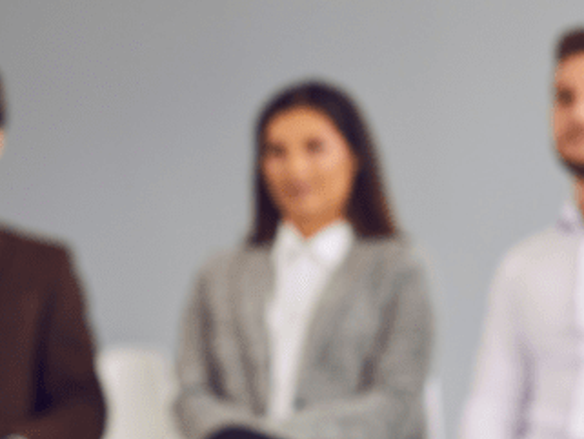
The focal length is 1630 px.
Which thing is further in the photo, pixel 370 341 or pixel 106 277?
pixel 106 277

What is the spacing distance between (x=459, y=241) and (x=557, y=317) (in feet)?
5.02

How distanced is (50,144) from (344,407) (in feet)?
7.04

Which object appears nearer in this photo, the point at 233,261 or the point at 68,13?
the point at 233,261

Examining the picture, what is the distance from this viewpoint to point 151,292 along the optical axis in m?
5.05

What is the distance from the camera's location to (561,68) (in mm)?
3382

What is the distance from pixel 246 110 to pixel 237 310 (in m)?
1.48

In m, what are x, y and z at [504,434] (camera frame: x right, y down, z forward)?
(0.42, 0.42, 3.26)

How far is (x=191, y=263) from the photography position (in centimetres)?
503

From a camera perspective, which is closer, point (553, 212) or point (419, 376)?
point (419, 376)

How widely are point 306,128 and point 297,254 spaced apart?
11.0 inches

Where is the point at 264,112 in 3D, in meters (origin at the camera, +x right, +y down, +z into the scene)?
(-0.06, -0.24, 3.69)

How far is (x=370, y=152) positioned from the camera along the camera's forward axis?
12.0ft

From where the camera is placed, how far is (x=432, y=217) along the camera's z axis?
4.81 m

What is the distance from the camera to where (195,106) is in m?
5.03

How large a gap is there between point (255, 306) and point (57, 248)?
458 millimetres

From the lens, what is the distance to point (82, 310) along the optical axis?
355cm

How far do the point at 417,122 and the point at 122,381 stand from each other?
1212 mm

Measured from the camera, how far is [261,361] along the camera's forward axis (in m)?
3.53

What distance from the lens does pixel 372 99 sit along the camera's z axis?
4.86 meters

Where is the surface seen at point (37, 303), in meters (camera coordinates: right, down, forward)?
(-0.55, 0.18, 3.50)
